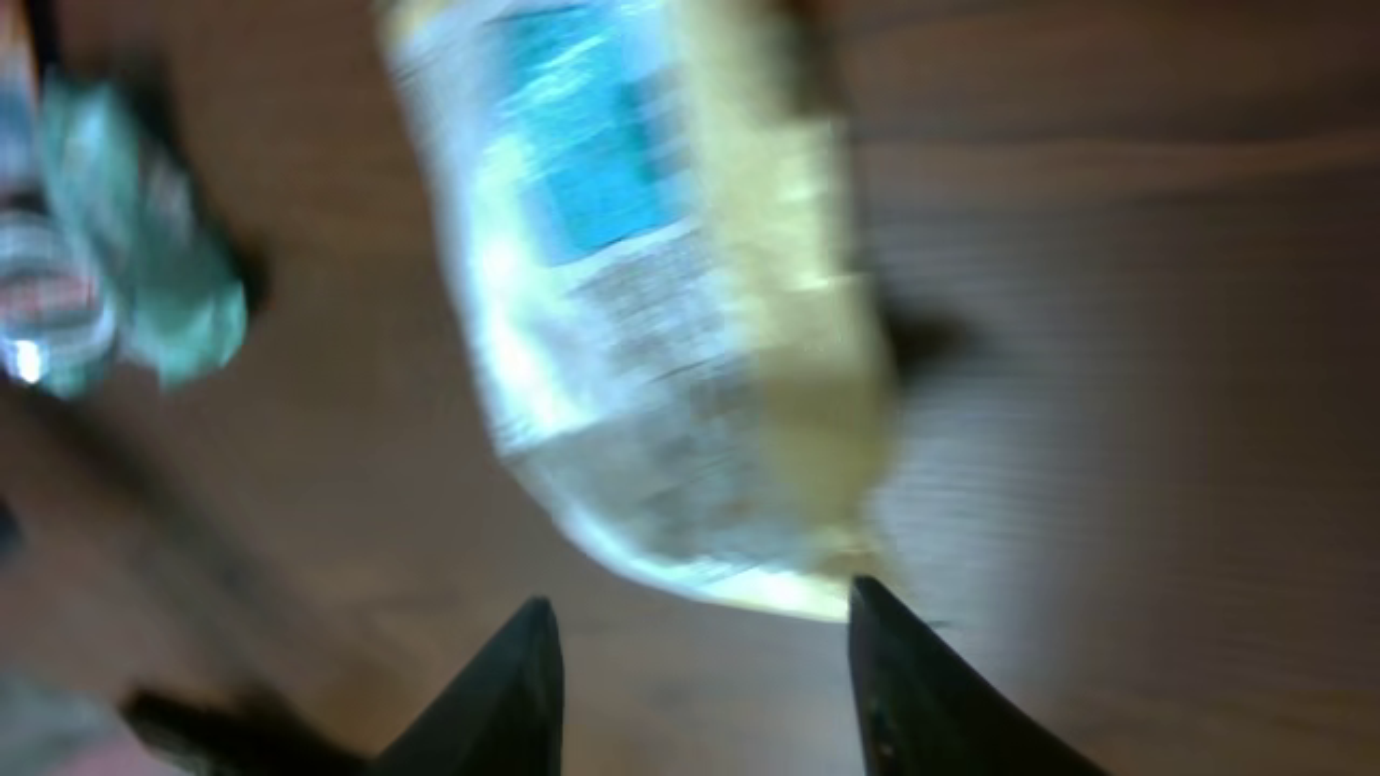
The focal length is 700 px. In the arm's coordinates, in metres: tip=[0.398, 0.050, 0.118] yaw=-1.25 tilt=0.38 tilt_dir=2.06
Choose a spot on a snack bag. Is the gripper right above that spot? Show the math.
Snack bag: pixel (635, 169)
Where the gripper would land: (851, 307)
Offset right in the image ≈ -0.050 m
Offset up in the image ≈ 0.042 m
Image right, in the arm's axes = (cos(yaw), sin(yaw)) = (cos(-1.25), sin(-1.25)) = (0.315, -0.949)
Image up, in the arm's axes = (-sin(yaw), cos(yaw)) = (0.949, 0.315)
Move = offset right × image right + offset up × image up = -0.050 × (0.315, -0.949) + 0.042 × (0.949, 0.315) = (0.024, 0.061) m
Goal = tip + move = (0.398, 0.050) + (0.024, 0.061) = (0.422, 0.111) m
Length of the move = √(0.024² + 0.061²) = 0.066 m
Lined up (within 0.02 m)? 0.066 ≥ 0.02, so no
